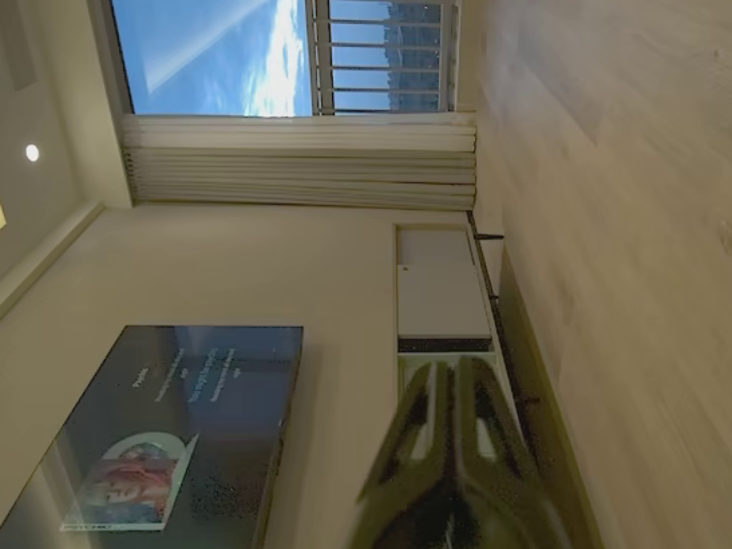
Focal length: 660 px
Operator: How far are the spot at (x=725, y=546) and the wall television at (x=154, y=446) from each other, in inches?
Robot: 68.0in
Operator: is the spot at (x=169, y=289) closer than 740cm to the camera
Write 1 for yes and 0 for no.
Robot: 1
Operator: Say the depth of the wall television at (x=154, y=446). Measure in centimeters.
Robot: 220.2cm
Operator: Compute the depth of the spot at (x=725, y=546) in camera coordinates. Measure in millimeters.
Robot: 988mm
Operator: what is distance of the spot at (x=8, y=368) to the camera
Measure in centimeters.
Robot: 281.6cm
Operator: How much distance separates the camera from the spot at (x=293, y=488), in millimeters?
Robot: 2153mm
